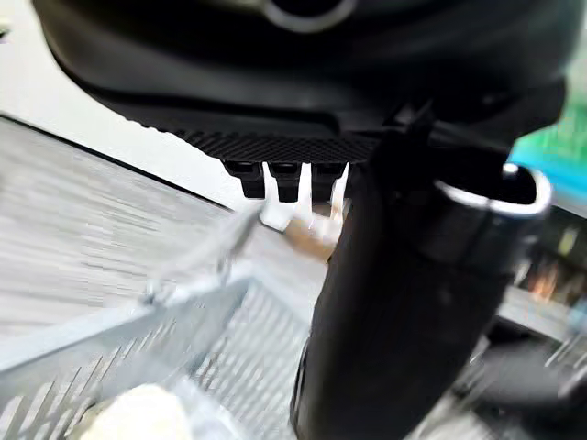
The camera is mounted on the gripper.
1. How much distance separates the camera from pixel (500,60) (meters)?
0.044 m
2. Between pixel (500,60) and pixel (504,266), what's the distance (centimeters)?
3.4 cm
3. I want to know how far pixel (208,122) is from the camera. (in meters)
0.062 m
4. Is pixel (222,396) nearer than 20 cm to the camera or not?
no
